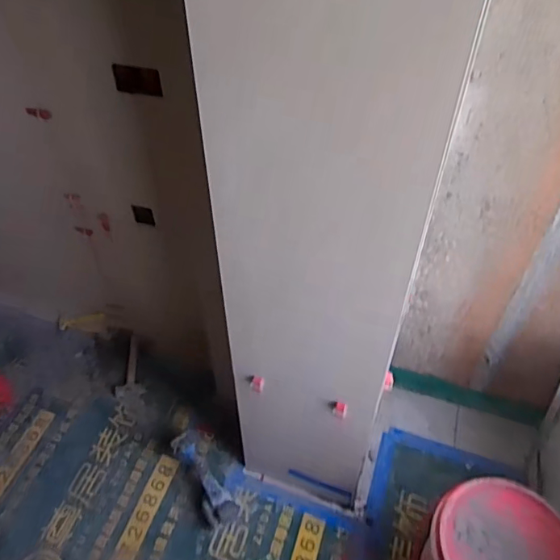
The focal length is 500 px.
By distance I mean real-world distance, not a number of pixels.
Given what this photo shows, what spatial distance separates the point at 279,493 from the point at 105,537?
0.51 m

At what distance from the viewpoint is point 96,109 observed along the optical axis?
1347mm

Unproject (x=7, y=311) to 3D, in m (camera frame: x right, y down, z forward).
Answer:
(-1.021, 0.117, 1.840)

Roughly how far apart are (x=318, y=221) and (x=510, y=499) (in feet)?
2.91

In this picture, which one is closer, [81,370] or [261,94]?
[261,94]

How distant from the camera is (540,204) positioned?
112.9 centimetres

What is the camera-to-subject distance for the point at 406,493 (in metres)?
1.57

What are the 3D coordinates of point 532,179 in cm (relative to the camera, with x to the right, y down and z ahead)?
(53.7, -21.7, 109.2)

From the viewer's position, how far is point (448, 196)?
46.96 inches

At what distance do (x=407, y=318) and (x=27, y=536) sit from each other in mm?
1251

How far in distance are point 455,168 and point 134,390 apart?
48.66 inches

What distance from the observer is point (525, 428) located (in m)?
1.61

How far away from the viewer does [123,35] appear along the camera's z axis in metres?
1.20

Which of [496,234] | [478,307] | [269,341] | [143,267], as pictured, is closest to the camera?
[269,341]

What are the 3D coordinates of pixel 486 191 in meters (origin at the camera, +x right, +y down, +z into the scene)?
(0.463, -0.202, 1.147)

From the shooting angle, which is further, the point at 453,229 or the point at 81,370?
the point at 81,370

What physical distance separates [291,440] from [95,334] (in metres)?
0.92

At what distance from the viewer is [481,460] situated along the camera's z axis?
160.9 centimetres

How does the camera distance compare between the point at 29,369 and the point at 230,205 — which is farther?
the point at 29,369

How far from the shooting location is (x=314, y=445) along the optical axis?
129.3 cm

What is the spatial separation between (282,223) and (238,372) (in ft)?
1.54

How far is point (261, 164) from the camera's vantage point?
746mm

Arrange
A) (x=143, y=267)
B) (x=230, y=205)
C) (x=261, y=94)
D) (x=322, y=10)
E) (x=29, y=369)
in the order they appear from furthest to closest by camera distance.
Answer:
(x=29, y=369) > (x=143, y=267) > (x=230, y=205) > (x=261, y=94) > (x=322, y=10)
